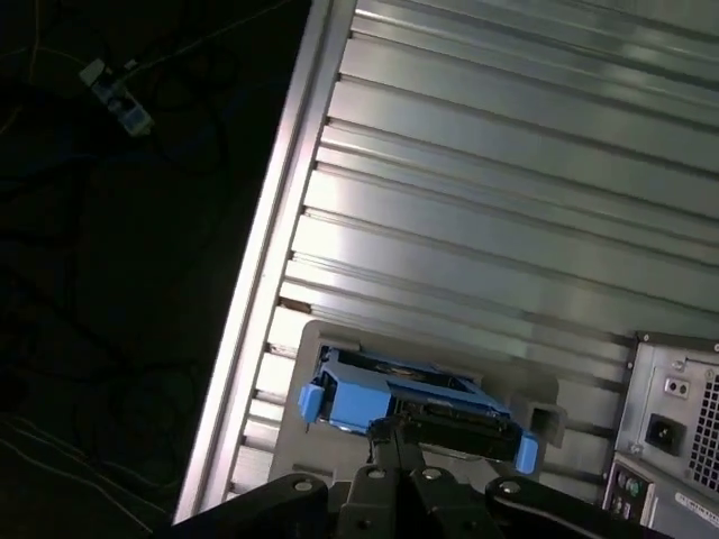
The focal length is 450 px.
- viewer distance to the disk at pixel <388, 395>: 8.4 inches.
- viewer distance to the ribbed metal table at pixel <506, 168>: 15.0 inches.
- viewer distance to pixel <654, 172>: 15.1 inches.
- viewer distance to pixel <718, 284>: 15.0 inches.
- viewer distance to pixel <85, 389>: 46.0 inches.
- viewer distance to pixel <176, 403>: 46.2 inches.
